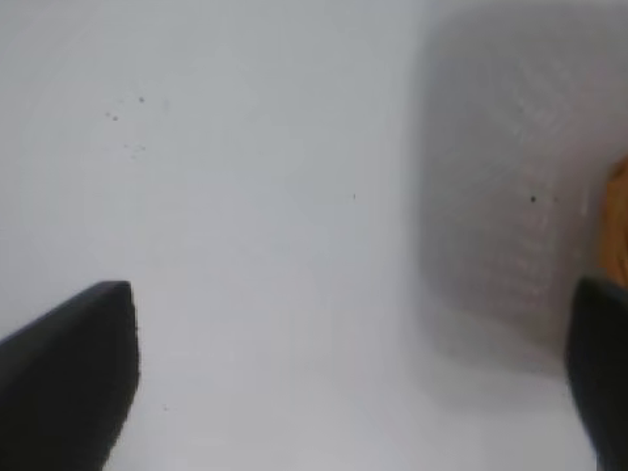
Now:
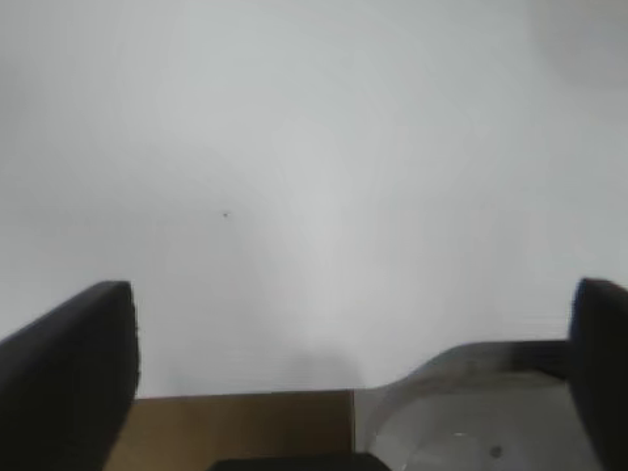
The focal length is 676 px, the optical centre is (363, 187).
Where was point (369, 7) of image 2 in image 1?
[328, 455]
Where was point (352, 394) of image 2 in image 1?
out of view
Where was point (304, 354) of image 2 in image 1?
out of view
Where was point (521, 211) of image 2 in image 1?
out of view
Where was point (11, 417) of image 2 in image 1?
on the gripper
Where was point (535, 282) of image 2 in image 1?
out of view
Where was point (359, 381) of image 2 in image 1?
out of view
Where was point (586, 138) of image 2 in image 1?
out of view
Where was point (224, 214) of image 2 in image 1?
out of view
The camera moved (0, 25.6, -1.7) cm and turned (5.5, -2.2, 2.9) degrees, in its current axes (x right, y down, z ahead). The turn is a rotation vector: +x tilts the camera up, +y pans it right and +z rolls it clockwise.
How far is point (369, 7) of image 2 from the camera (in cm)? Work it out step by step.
Same point in image 1: (328, 455)
Lens distortion: small
With the camera's turn undone = (328, 455) rotated by (-5.5, 2.2, -2.9) degrees = (369, 534)
Disparity in y = 534 − 7 = 527 px
Pixels from centre = 534 − 187 = 347 px
Depth = (focal length × move down − pixels from centre × move ahead) / disparity = (676 × 25.6 − 347 × (-1.7)) / 527 = (17305.6 − (-589.9)) / 527 = 17895.5 / 527 = 34.0 cm
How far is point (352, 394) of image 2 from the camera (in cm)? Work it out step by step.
Same point in image 1: out of view, so can't triangulate
Estimated depth ≈ 37.3 cm
